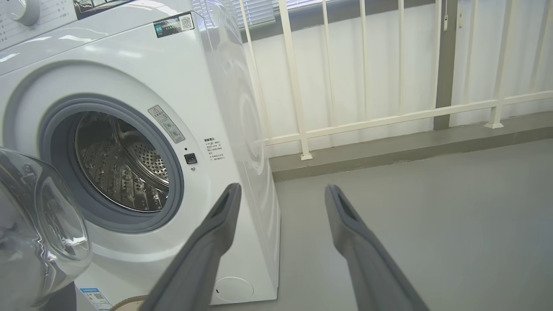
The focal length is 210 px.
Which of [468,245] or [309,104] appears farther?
[309,104]

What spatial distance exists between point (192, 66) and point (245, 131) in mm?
208

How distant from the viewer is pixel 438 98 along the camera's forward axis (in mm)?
1088

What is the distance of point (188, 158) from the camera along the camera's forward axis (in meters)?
0.432

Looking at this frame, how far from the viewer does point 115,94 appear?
1.262ft

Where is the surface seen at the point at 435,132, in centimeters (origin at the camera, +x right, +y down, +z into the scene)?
(93.8, -13.2, 122.4)

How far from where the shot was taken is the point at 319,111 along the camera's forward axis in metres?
1.177

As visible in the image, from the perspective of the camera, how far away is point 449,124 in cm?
118.5

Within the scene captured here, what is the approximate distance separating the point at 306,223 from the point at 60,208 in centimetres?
73.4

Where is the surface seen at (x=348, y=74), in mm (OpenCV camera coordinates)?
(380, -414, 1094)

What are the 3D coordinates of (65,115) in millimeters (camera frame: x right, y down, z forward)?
(-417, -79, 405)

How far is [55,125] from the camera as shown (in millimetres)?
414

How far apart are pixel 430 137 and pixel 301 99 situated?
76.3 cm

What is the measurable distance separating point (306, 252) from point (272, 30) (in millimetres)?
988

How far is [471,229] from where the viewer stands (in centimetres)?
66.4

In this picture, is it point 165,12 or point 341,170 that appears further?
point 341,170

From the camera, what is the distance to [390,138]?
50.11 inches

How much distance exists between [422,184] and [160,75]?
3.542 ft

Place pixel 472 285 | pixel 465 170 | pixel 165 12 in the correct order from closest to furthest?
pixel 165 12 < pixel 472 285 < pixel 465 170

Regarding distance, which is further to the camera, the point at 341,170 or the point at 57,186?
the point at 341,170

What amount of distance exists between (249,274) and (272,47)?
3.201 ft

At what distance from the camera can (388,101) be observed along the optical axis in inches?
44.60

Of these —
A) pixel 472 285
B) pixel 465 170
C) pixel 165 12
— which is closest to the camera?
pixel 165 12
